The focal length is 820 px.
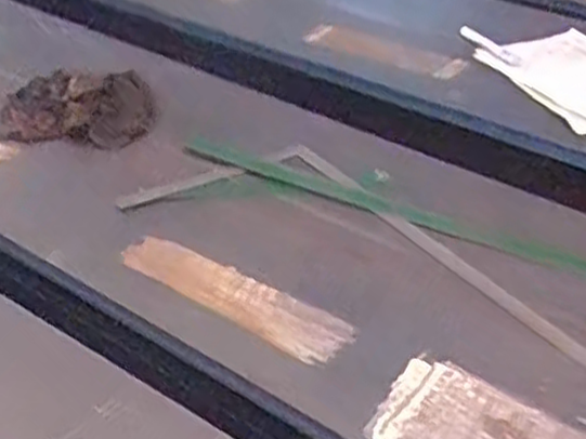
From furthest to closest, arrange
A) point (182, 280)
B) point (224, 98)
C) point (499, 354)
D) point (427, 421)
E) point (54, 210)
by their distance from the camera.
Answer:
point (224, 98), point (54, 210), point (182, 280), point (499, 354), point (427, 421)

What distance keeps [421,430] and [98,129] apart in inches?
23.39

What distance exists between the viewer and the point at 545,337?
769 millimetres

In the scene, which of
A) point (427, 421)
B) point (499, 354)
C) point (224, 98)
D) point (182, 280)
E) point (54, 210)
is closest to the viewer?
point (427, 421)

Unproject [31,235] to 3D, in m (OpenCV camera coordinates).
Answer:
(-0.286, 0.017, 0.910)

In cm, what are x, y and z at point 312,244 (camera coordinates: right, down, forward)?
(2.1, 2.7, 87.4)

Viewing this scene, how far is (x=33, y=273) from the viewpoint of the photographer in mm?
871

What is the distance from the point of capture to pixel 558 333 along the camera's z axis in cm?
77.1

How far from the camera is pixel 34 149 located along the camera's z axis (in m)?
1.03

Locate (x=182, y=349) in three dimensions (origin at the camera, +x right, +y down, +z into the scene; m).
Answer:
(-0.103, 0.122, 0.769)

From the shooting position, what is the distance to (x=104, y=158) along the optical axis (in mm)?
1017

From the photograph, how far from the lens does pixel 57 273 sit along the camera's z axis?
0.86m

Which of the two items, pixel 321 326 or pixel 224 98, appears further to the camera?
pixel 224 98

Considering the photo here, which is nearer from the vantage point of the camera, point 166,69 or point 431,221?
point 431,221

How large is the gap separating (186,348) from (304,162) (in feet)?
1.07

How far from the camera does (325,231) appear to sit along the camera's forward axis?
897mm

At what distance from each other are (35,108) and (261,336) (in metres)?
0.50

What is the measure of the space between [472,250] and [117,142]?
0.47 meters

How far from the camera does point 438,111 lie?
113.9 cm

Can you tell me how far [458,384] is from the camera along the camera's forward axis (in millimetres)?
717

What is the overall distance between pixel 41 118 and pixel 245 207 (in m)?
0.32

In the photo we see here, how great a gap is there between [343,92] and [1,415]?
695 millimetres

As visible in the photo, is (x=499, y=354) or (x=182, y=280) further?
(x=182, y=280)
